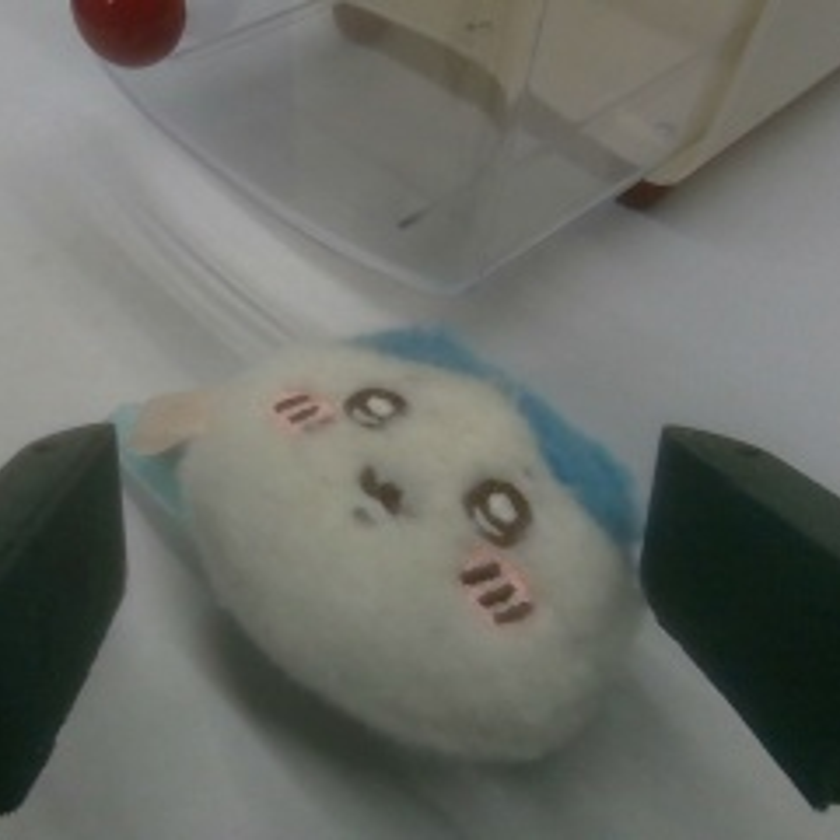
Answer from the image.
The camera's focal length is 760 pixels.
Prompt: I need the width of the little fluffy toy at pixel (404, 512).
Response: roughly 6.3 cm

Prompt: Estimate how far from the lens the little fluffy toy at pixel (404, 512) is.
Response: Looks like 9.3 cm.

